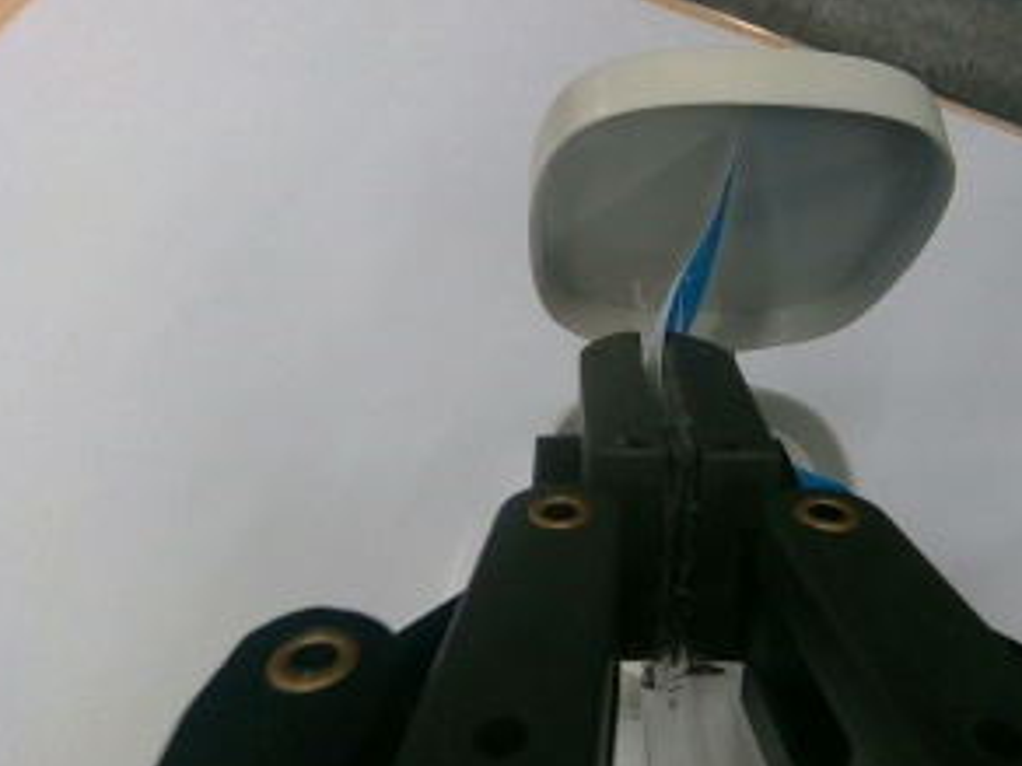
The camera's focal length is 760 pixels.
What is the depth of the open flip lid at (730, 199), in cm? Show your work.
Physical size ≈ 7.2 cm
Edges: (530, 199), (946, 199)
Size in the image = 946 - 530 = 416 px
Distance = focal length · physical size / size in the image = 760 · 7.2 / 416 = 13.2 cm
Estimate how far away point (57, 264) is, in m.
0.297
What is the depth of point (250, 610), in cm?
25.5
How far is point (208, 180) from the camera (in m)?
0.314
